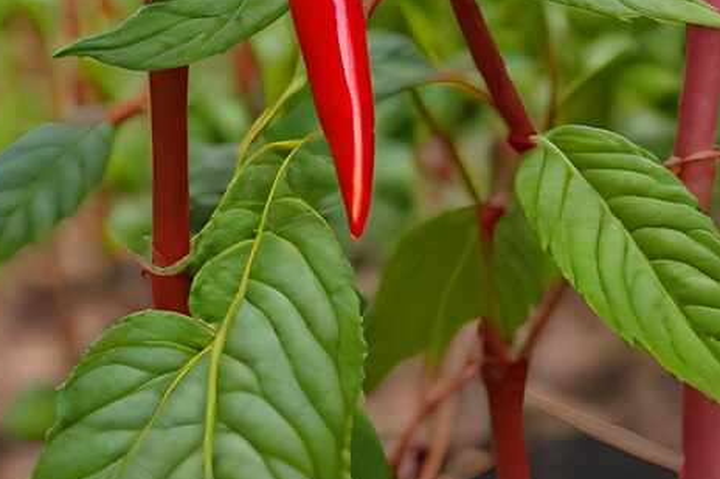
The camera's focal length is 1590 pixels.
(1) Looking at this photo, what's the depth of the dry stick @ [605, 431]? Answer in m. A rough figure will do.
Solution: approximately 0.44 metres
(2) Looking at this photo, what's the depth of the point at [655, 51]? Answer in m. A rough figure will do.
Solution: approximately 0.50 metres
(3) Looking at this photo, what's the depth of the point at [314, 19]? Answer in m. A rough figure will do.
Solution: approximately 0.27 metres
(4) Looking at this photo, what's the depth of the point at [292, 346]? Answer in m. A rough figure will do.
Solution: approximately 0.28 metres
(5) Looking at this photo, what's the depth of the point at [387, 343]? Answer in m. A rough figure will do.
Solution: approximately 0.42 metres
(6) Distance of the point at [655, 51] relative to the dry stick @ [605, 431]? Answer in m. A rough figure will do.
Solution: approximately 0.12 metres
